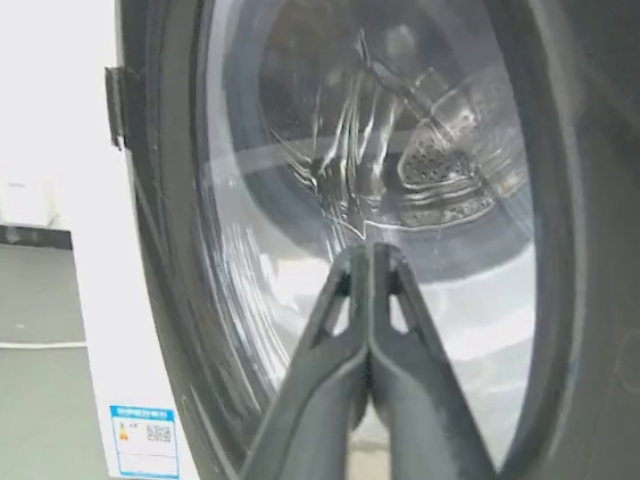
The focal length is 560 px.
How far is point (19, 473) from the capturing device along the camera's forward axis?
709mm

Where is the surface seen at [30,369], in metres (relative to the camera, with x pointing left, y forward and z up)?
(0.431, 0.876, -0.193)

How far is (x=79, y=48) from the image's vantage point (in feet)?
1.44

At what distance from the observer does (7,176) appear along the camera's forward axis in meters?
1.11

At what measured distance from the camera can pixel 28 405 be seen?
0.81 m

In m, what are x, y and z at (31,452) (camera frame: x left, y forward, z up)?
(0.363, 0.739, -0.268)

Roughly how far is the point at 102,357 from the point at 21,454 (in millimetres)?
264

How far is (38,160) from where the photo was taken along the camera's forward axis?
43.48 inches

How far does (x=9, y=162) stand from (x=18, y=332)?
0.36m

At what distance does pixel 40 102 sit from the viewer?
1052 millimetres

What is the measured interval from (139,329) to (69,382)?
14.14 inches

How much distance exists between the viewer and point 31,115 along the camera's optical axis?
3.511 ft

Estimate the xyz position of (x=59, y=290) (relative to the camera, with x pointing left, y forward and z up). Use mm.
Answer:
(471, 1063, -93)

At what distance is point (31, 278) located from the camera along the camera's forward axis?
1.10 metres

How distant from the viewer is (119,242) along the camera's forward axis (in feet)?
1.71
